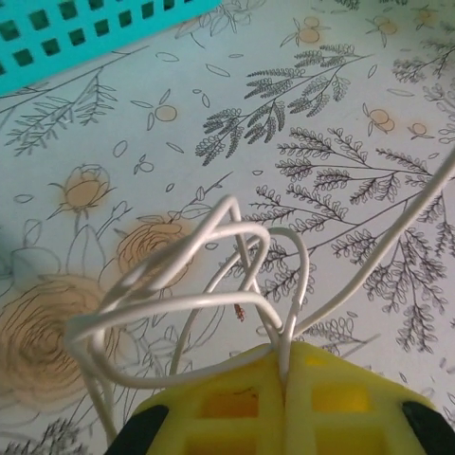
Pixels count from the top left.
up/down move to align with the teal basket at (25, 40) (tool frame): up: 75 millimeters
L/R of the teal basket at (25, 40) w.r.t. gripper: left
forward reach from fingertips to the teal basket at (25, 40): 78 millimeters
